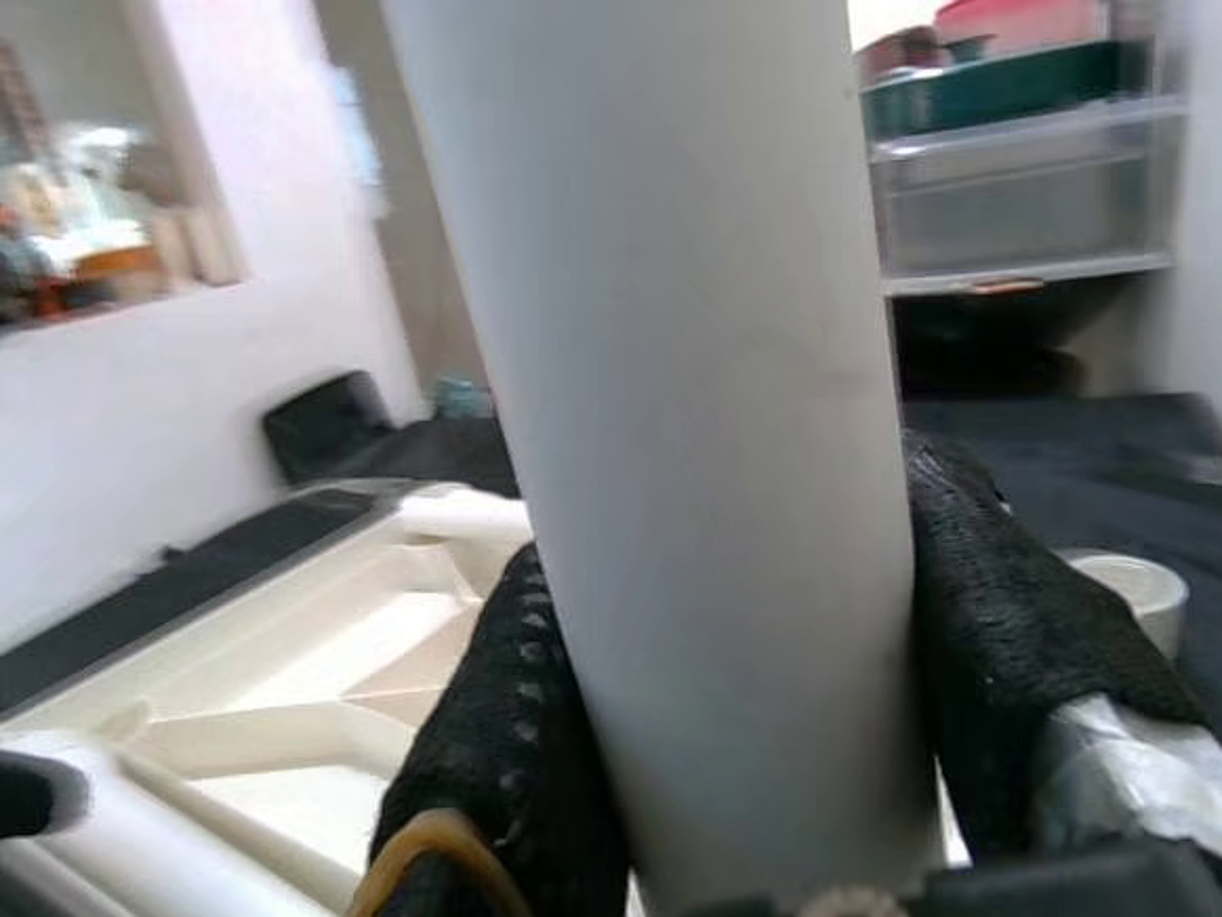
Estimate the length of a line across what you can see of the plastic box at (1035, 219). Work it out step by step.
Actual size ≈ 16.2 cm
Edge pixels: (1023, 121), (1043, 278)
Size in pixels = sqrt((1043 - 1023)^2 + (278 - 121)^2) = 158 px
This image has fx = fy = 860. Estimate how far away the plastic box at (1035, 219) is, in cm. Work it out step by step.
Distance = focal length * actual size / size in pixels = 860 * 16.2 / 158 = 88.2 cm
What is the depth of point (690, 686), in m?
0.064
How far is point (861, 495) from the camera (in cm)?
6.3
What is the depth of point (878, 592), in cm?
6.6
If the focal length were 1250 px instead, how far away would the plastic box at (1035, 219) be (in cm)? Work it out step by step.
Distance = focal length * actual size / size in pixels = 1250 * 16.2 / 158 = 128.2 cm
